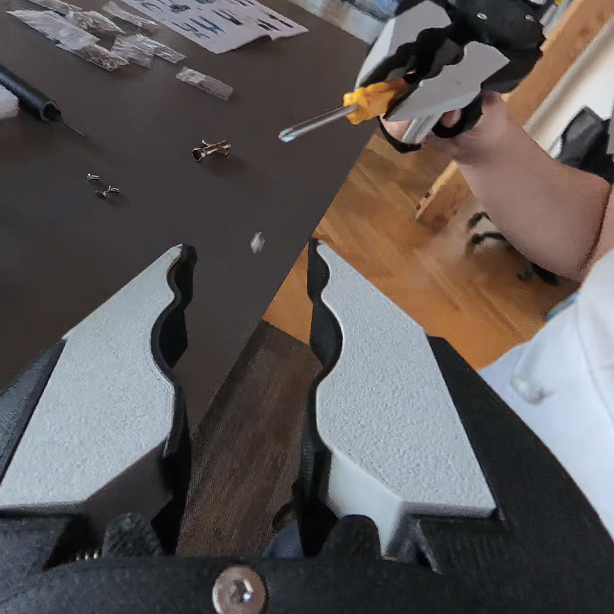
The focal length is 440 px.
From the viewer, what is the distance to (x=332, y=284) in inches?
4.43

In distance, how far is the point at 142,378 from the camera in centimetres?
8.1

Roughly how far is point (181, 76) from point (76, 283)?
33.7cm

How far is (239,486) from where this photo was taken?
1.330 metres

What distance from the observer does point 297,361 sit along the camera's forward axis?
177.3 cm

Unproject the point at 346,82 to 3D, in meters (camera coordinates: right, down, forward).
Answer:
(0.058, -0.371, 0.718)

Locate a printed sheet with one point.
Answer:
(176, 1)

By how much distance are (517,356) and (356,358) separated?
1.025ft

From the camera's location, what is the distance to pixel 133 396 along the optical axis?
0.078 metres

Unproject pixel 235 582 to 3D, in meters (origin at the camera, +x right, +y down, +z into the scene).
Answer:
(-0.009, 0.032, 0.053)

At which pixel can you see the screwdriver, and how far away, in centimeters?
(371, 103), 22.5 centimeters

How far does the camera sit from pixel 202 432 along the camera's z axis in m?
1.383

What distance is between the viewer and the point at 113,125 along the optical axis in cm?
33.3

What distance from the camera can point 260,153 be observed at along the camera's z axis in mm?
412
